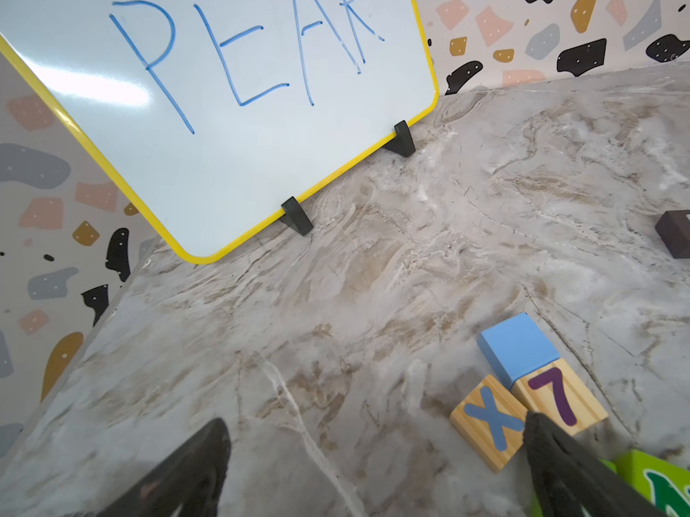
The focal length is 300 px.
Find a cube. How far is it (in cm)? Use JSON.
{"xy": [517, 349], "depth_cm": 16.0}
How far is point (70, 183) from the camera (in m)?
0.28
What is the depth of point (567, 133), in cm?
29.5
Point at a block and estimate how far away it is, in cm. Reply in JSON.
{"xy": [487, 419], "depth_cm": 14.3}
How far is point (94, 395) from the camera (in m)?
0.20
